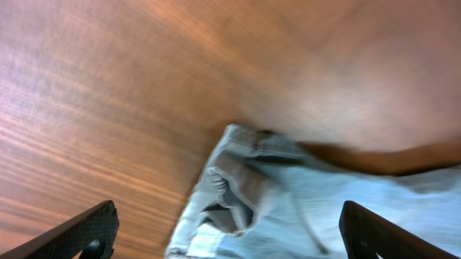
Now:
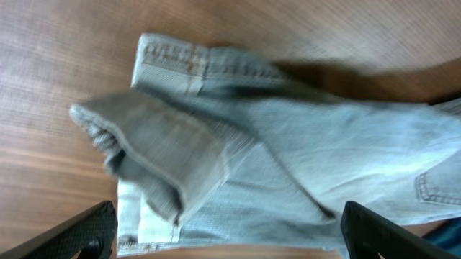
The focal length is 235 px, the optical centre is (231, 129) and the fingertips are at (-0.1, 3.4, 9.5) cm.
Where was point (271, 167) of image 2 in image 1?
[290, 208]
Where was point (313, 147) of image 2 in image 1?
[317, 197]
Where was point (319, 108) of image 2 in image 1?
[324, 174]
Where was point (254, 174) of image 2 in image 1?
[279, 211]
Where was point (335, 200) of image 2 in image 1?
[328, 238]
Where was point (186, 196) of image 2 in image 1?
[255, 217]
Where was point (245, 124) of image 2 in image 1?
[278, 180]
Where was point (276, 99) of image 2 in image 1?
[299, 166]
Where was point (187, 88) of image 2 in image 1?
[251, 155]
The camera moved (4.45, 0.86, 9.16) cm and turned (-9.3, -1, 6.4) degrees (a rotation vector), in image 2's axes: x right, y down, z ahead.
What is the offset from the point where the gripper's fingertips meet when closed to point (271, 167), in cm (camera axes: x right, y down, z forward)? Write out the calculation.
Match in image 1: (290, 208)
Lens distortion: small, but there's too little parallax to triangulate reliably
Depth ≈ 16.5 cm
Right of the camera = (x - centre x) * depth / focal length = (271 - 231) * 16.5 / 235 = 2.8 cm
Down from the camera = (y - centre y) * depth / focal length = (167 - 129) * 16.5 / 235 = 2.7 cm
From the fingertips = (right, down, depth) - fingertips = (2.8, 2.7, 16.5) - (-0.1, 3.4, 9.5) = (2.9, -0.7, 7.0) cm
Between the fingers? no
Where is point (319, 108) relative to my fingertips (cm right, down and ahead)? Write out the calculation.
Match in image 1: (324, 174)
Lens distortion: small
With the camera's turn undone = (324, 174) rotated by (9.3, 1, -6.4) degrees = (330, 125)
Disparity in y = 125 - 108 = 17 px
Pixels from centre = 125 - 129 = -4 px
Depth = (focal length * move down - pixels from centre * move ahead) / disparity = (235 * 0.86 - (-4) * 9.16) / 17 = (202.1 - (-36.64)) / 17 = 238.74 / 17 = 14.0 cm
Right of the camera = (x - centre x) * depth / focal length = (319 - 231) * 14.0 / 235 = 5.2 cm
Down from the camera = (y - centre y) * depth / focal length = (108 - 129) * 14.0 / 235 = -1.3 cm
From the fingertips = (right, down, depth) - fingertips = (5.2, -1.3, 14.0) - (-0.1, 3.4, 9.5) = (5.3, -4.7, 4.5) cm
Between the fingers? no
